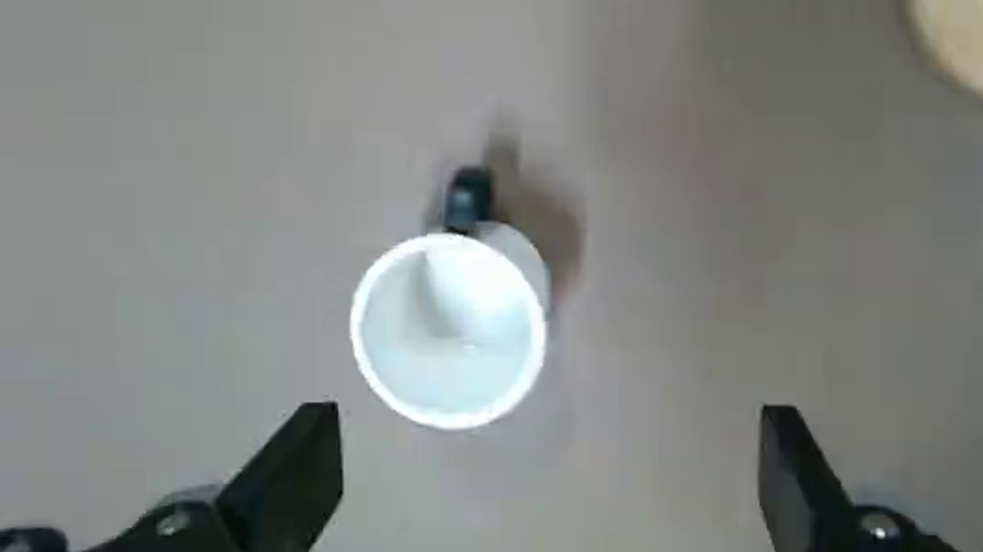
the mug seen at 448,333 side-to-side offset (m): 0.08 to the left
